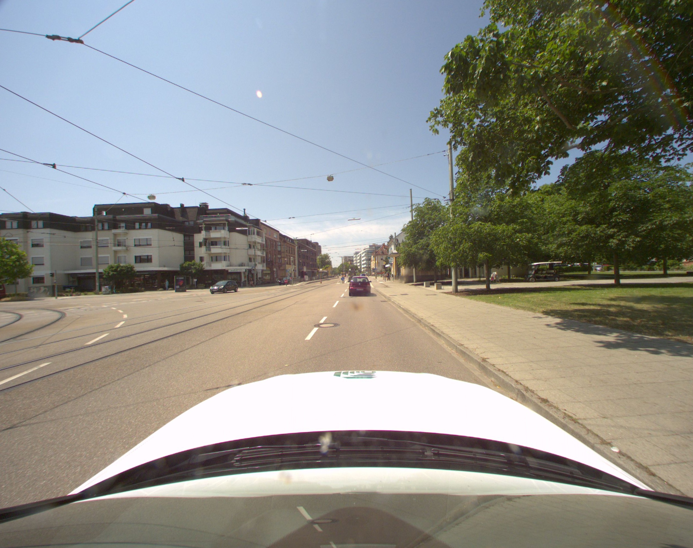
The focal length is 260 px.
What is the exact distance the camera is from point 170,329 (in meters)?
8.56

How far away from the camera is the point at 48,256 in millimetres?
39365

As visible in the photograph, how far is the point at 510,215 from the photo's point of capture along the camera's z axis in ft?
57.9

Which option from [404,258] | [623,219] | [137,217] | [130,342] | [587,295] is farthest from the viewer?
[137,217]

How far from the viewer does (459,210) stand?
16.0 m

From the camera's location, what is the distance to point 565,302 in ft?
32.3

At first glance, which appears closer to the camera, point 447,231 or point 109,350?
point 109,350

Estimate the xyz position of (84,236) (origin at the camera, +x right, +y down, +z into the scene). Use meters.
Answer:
(-44.14, -5.88, 42.83)

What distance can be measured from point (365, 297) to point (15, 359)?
1455cm

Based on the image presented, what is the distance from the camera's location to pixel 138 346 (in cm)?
650

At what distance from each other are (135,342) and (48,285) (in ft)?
170

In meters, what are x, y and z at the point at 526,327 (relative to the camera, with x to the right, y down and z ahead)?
(4.11, 1.27, 6.10)

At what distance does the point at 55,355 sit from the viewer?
594cm

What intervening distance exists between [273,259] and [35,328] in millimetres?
59935

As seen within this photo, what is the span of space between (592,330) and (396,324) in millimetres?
4494

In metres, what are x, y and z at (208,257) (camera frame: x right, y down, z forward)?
(-26.59, -2.70, 48.17)

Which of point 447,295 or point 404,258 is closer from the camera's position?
point 447,295

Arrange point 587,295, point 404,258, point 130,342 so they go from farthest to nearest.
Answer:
1. point 404,258
2. point 587,295
3. point 130,342

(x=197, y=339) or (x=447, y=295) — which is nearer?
(x=197, y=339)

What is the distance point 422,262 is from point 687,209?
57.1 ft

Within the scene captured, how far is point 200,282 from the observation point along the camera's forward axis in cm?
4825

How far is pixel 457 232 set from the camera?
15.4m

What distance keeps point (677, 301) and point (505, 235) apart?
6.96m
